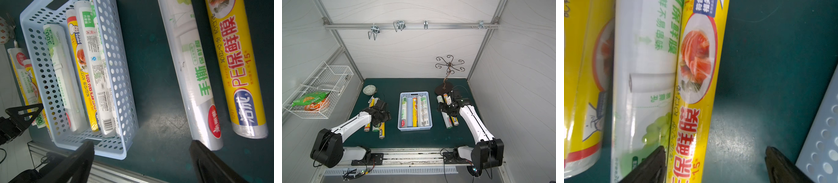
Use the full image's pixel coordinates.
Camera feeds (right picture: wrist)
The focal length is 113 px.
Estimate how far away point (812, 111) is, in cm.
14.7
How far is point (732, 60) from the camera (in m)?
0.130
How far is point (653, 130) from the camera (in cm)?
9.5
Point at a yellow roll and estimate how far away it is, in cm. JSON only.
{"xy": [697, 96], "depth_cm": 9.6}
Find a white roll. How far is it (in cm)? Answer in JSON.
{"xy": [644, 61], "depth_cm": 8.2}
